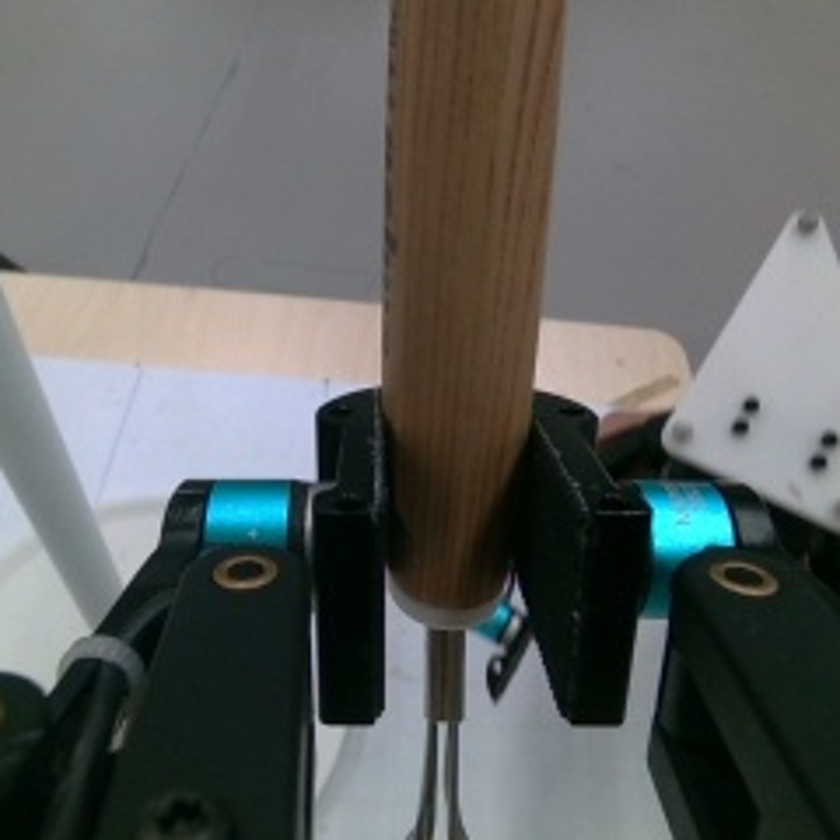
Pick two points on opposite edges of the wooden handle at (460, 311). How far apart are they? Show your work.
Real span ≈ 1.8 cm
Opposite edges: (388, 310), (538, 314)
Span in the image = √((538 - 388)² + (314 - 310)²) = 150 px
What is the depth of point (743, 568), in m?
0.072
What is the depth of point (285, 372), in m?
0.515
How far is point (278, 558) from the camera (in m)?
0.073
